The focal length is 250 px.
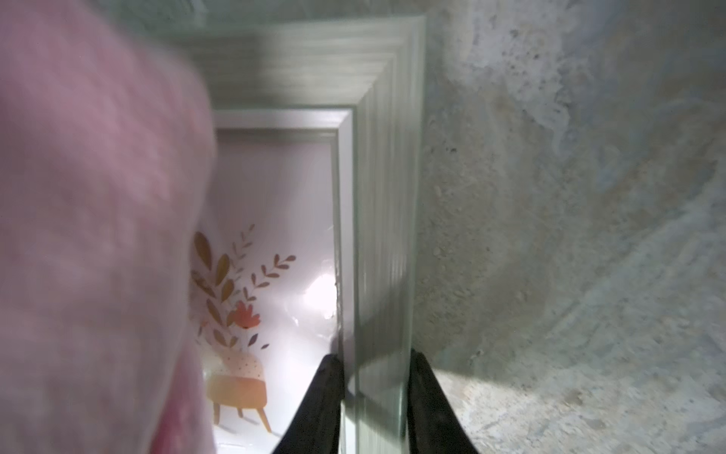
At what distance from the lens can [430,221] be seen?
84mm

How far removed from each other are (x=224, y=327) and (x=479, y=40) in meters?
0.127

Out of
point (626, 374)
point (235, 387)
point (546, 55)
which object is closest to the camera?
point (546, 55)

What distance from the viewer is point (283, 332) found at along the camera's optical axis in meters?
0.099

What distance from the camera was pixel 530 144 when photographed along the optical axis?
0.074 meters

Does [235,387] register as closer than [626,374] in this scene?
No

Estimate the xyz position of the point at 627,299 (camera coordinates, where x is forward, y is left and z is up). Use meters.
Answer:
(0.082, -0.085, -0.022)

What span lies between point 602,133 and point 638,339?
0.218 ft

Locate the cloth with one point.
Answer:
[98, 236]

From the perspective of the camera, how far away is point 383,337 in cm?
8.4

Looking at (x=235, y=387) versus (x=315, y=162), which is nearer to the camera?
(x=315, y=162)

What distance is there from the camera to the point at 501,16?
0.067 meters

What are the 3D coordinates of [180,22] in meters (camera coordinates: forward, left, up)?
(0.076, 0.055, 0.057)

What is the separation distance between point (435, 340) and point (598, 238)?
6.1 centimetres

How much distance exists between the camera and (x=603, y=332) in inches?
3.39

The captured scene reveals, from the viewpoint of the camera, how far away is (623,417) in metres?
0.094

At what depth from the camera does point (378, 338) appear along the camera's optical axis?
0.085 metres

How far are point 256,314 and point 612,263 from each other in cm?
12.4
